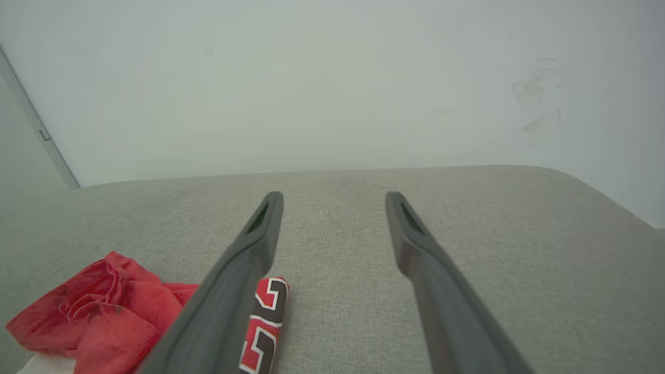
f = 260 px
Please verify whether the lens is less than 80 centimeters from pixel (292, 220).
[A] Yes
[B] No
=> A
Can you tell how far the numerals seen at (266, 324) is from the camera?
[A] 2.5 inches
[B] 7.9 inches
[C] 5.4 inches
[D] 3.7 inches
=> B
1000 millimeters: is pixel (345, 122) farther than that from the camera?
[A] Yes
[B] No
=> B
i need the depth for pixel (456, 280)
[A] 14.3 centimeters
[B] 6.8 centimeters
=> B
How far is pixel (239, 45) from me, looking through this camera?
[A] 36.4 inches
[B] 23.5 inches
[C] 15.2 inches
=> B
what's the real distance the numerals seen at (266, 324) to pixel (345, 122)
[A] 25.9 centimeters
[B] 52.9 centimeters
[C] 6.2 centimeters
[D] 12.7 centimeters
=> B
